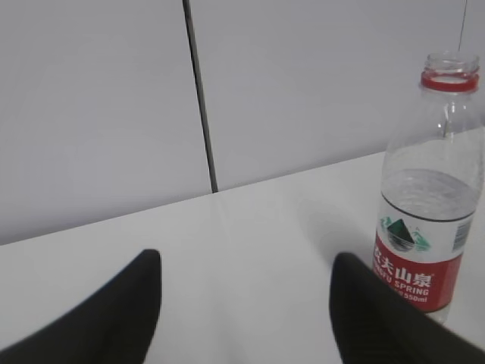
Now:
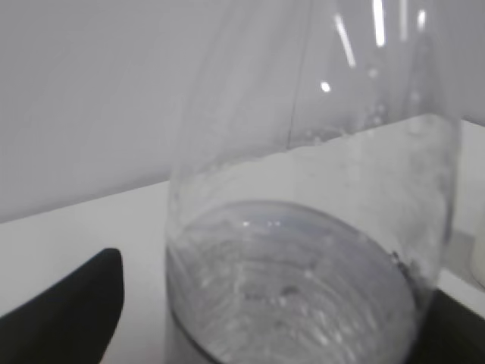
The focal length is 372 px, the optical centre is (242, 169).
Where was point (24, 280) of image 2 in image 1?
[279, 213]
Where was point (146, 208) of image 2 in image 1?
[337, 178]
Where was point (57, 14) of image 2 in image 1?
[289, 65]
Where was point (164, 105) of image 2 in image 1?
[347, 109]
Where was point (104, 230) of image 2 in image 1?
[314, 190]
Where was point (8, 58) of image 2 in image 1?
[265, 93]
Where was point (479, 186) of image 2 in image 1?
out of view
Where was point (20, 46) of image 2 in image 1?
[270, 86]
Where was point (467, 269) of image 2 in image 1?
out of view
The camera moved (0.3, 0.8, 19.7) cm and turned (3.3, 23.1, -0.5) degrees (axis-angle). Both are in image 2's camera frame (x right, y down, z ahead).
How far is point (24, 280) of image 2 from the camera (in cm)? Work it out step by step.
Same point in image 1: (279, 213)
Lens distortion: small
Without the rotation = (279, 213) rotated by (-3.3, -23.1, 0.5) degrees = (124, 237)
Shift in x = 124 − 24 = 100 px
Pixels from centre = 124 − 242 = -118 px
Depth = (focal length × move right − pixels from centre × move ahead) ÷ shift = (372 × 0.3 − (-118) × 19.7) ÷ 100 = (111.6 − (-2324.6)) ÷ 100 = 2436.2 ÷ 100 = 24.4 cm
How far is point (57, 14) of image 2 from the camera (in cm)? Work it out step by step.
Same point in image 1: (289, 65)
Lens distortion: small
Without the rotation = (289, 65) rotated by (-3.3, -23.1, 0.5) degrees = (137, 85)
Shift in x = 137 − 57 = 80 px
Pixels from centre = 137 − 242 = -105 px
Depth = (focal length × move right − pixels from centre × move ahead) ÷ shift = (372 × 0.3 − (-105) × 19.7) ÷ 80 = (111.6 − (-2068.5)) ÷ 80 = 2180.1 ÷ 80 = 27.3 cm
